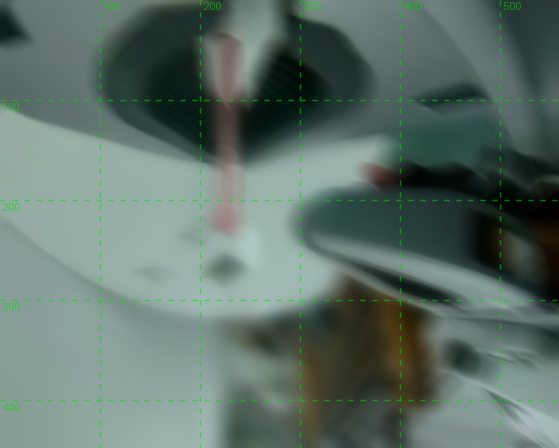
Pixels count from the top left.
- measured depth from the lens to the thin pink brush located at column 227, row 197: 5.0 in
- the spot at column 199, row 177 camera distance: 8.3 in
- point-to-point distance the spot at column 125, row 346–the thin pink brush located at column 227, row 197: 24.9 in
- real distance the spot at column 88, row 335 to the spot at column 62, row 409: 6.8 in
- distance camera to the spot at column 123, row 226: 9.2 in
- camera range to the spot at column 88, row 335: 11.4 in
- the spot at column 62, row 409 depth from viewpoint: 5.8 in
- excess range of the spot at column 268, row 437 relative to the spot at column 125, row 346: 80.7 in
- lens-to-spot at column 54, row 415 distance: 4.9 in
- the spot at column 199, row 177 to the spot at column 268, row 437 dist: 169.9 in
